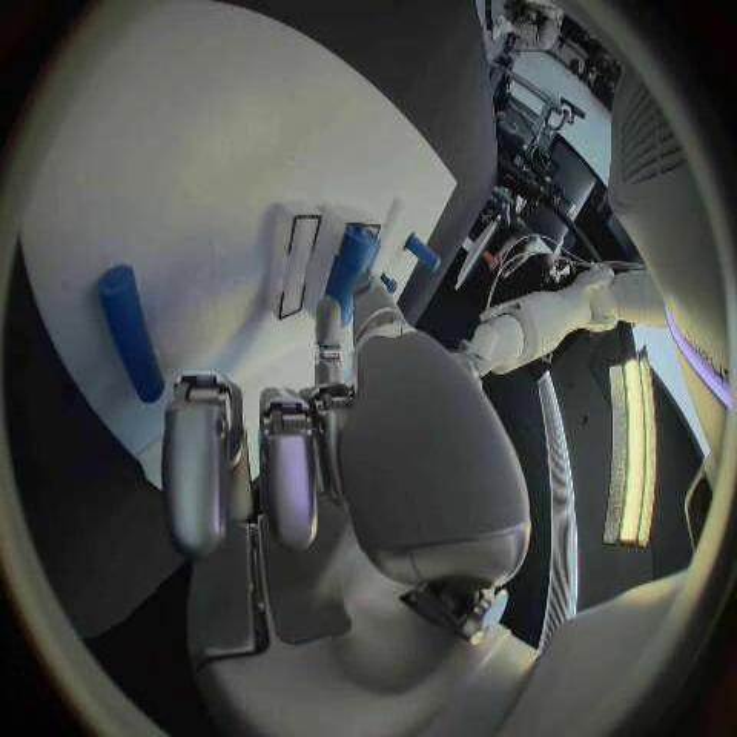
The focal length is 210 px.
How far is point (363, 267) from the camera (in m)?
0.127
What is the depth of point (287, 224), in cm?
8.9
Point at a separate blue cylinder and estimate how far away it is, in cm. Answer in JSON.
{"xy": [360, 249], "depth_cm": 11.9}
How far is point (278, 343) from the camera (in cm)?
15.4
